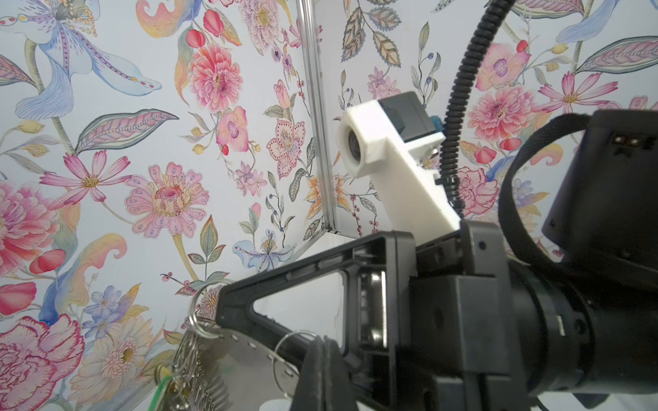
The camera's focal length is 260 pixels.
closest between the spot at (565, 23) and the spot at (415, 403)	spot at (415, 403)
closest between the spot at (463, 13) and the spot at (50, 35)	spot at (50, 35)
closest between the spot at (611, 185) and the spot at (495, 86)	spot at (611, 185)
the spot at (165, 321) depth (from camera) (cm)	51.8
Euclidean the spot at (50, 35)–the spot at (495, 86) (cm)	77.4
